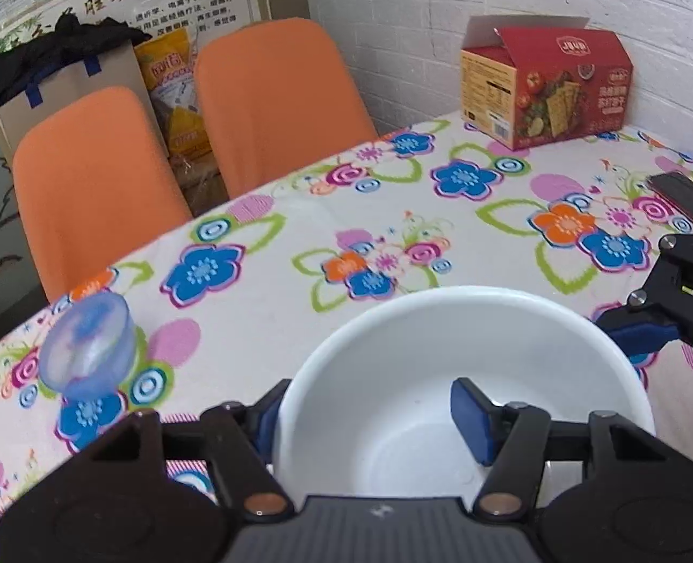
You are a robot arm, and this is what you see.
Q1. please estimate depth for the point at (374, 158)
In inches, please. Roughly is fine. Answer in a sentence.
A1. The camera sees the point at (374, 158) at a depth of 19 inches.

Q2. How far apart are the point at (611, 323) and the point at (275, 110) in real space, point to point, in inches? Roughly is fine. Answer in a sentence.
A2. The straight-line distance between the point at (611, 323) and the point at (275, 110) is 33 inches.

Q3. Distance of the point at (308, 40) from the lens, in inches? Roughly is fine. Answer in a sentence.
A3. From where the picture was taken, the point at (308, 40) is about 32 inches away.

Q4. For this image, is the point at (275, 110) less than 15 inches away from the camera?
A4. Nope

